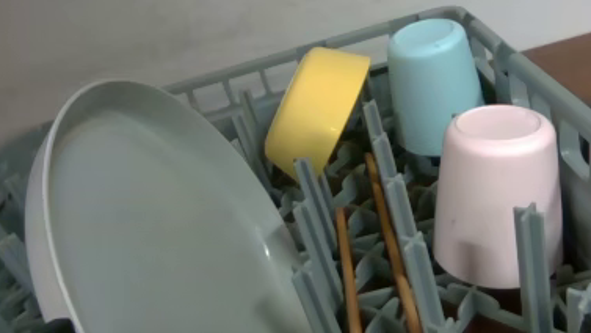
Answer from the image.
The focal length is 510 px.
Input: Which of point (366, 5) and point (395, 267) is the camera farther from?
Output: Point (366, 5).
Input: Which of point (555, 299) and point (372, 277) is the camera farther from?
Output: Point (372, 277).
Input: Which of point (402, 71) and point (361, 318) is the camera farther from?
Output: Point (402, 71).
